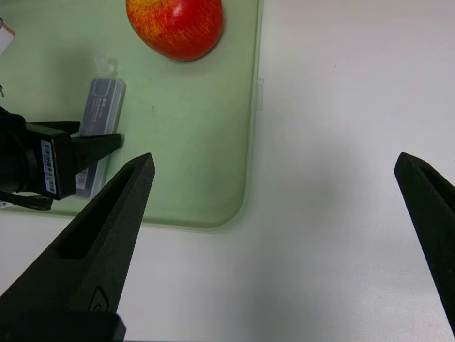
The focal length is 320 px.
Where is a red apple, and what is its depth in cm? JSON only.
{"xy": [176, 24], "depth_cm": 24.8}
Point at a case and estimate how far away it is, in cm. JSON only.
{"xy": [101, 104], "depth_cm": 31.5}
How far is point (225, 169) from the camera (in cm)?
28.1
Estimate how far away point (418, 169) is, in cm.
10.4
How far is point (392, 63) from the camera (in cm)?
25.7
